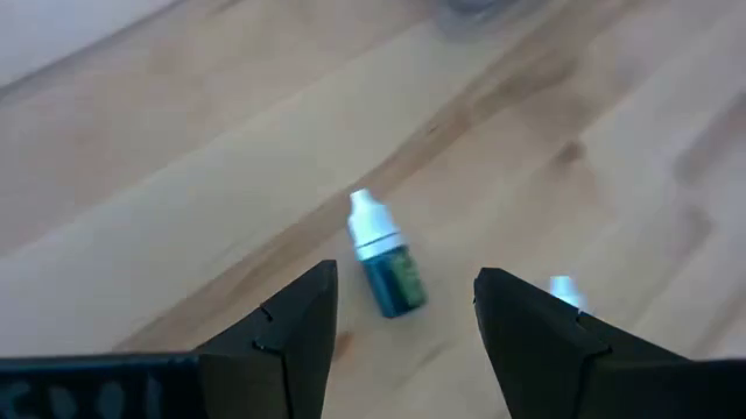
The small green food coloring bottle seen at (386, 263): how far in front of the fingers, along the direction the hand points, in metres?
around 0.03 metres
